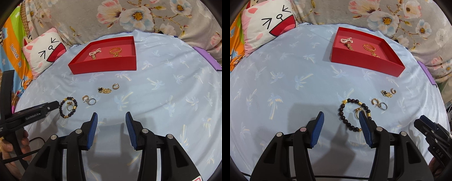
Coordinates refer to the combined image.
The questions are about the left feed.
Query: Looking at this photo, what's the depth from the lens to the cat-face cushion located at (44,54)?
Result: About 431 millimetres
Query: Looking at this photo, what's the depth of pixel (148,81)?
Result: About 210 millimetres
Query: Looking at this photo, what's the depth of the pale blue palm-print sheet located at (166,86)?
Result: About 186 millimetres
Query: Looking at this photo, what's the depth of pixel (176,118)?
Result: About 130 millimetres
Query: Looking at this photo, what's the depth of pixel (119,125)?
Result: About 153 millimetres
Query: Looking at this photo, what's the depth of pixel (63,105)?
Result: About 217 millimetres
